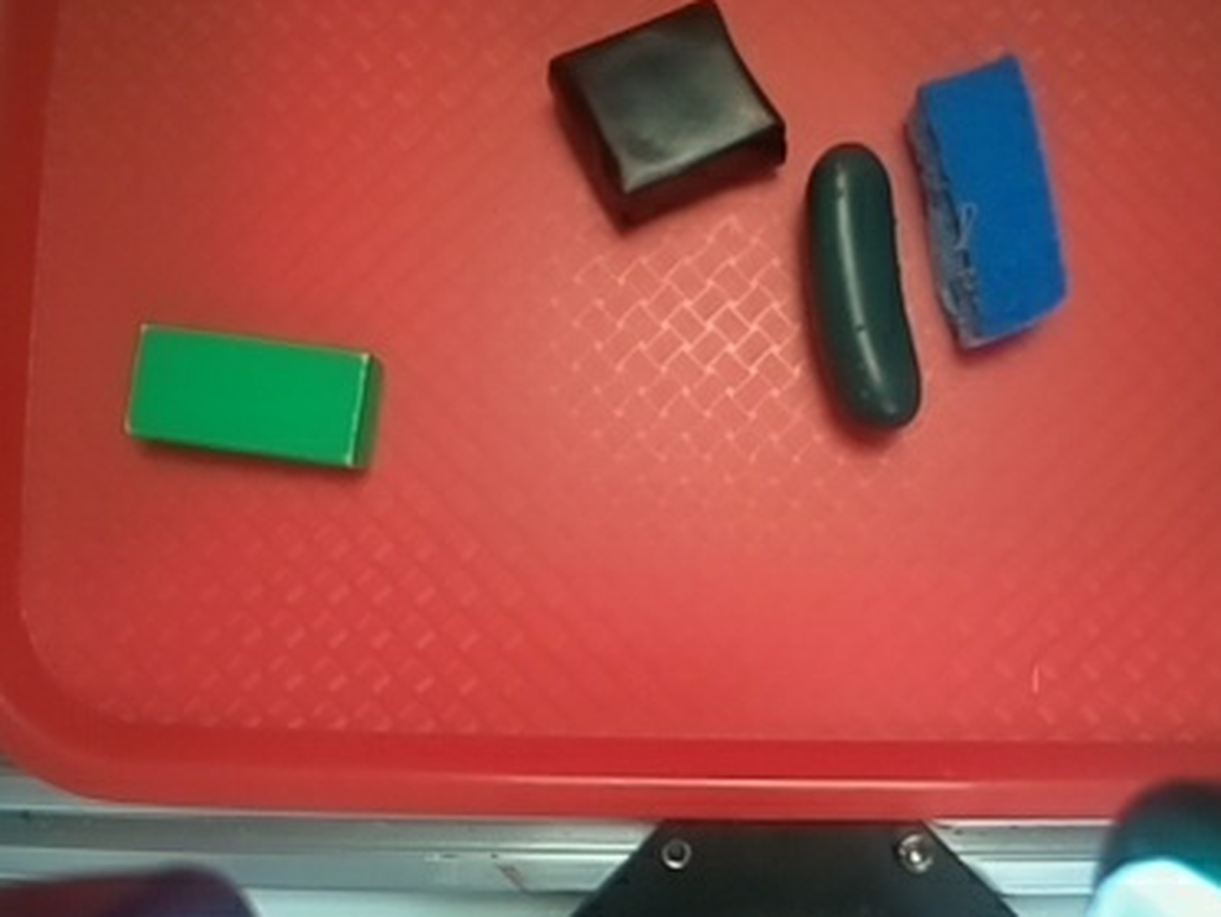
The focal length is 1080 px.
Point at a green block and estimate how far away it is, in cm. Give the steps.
Location: (260, 397)
Edges: (131, 382), (378, 414)
Size in the image = sqrt((378 - 131)^2 + (414 - 382)^2) = 249 px
Actual size ≈ 6.2 cm
Depth = focal length * actual size / size in the image = 1080 * 6.2 / 249 = 26.9 cm
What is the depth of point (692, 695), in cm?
27.6
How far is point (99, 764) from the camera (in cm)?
26.1
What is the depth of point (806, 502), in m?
0.278
